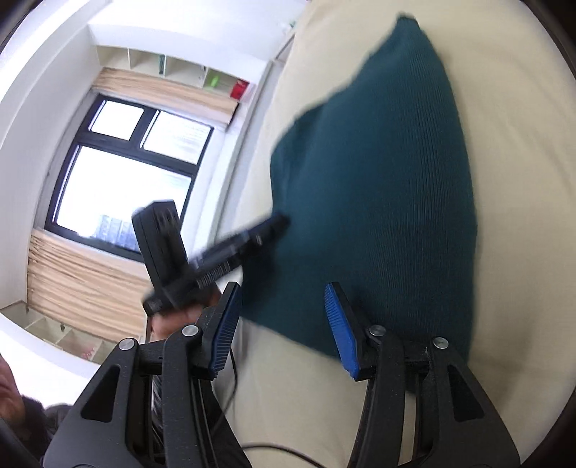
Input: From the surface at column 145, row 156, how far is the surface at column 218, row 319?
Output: 288.8 centimeters
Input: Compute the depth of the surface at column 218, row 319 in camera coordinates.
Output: 8.5 centimeters
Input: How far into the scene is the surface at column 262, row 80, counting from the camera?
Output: 149.2 centimeters
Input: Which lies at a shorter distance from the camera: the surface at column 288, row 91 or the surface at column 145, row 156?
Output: The surface at column 288, row 91
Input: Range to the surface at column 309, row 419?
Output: 13.0 centimeters
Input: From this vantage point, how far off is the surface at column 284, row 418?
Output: 15.3 centimeters
